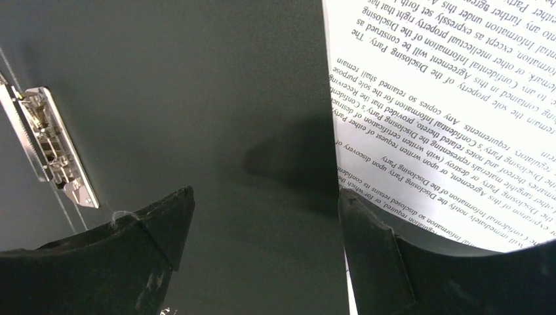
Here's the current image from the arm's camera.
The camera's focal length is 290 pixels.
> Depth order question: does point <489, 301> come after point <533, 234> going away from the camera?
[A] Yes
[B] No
B
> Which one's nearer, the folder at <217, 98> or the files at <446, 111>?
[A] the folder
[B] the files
B
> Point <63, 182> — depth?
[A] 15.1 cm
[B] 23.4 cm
B
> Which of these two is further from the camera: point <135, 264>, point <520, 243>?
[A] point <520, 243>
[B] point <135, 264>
A
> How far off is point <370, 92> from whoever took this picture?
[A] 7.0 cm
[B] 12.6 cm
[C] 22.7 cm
B
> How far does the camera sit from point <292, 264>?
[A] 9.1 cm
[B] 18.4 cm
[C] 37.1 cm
B
